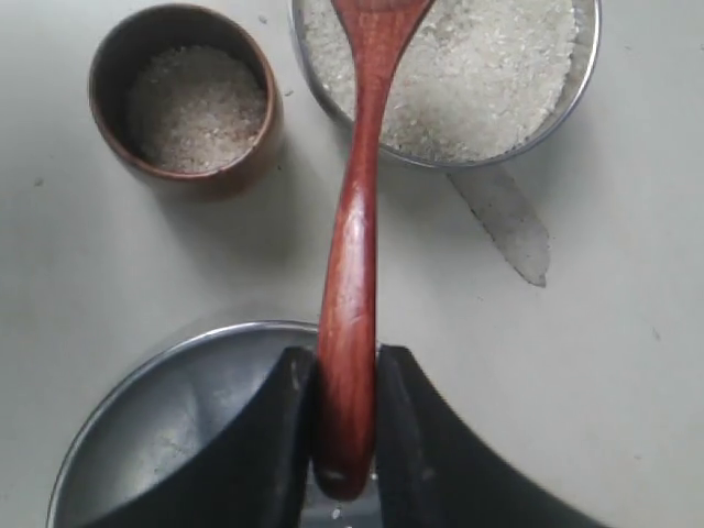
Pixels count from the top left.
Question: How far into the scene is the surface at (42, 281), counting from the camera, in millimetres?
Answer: 262

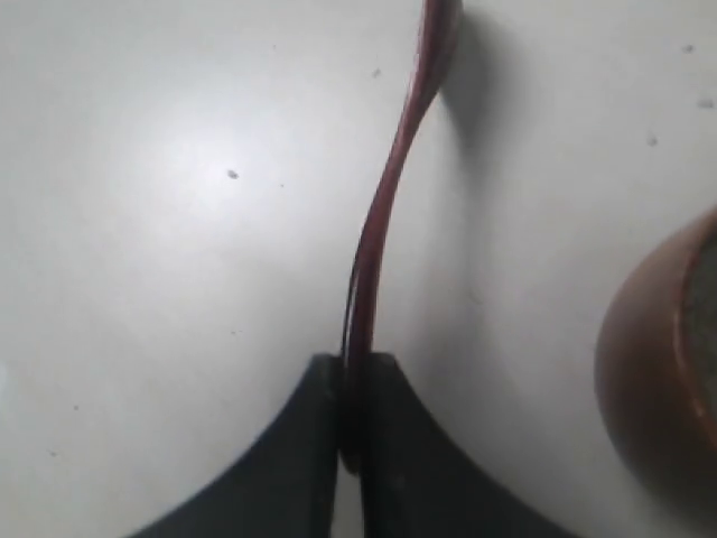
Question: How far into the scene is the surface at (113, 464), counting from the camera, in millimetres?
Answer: 189

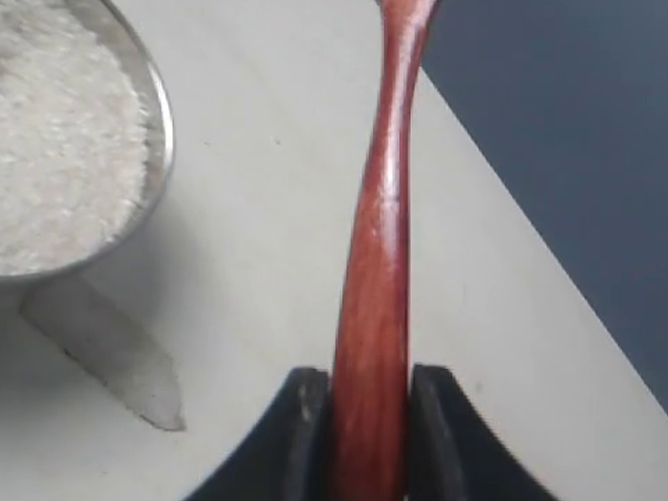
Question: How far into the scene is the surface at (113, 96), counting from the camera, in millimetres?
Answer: 277

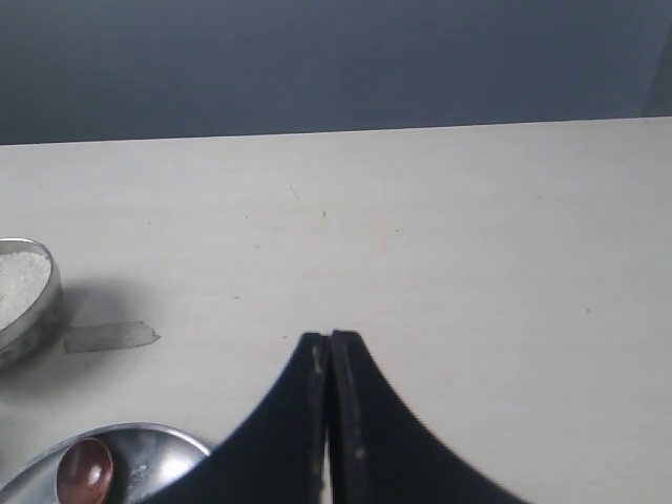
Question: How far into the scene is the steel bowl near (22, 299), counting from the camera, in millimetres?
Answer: 438

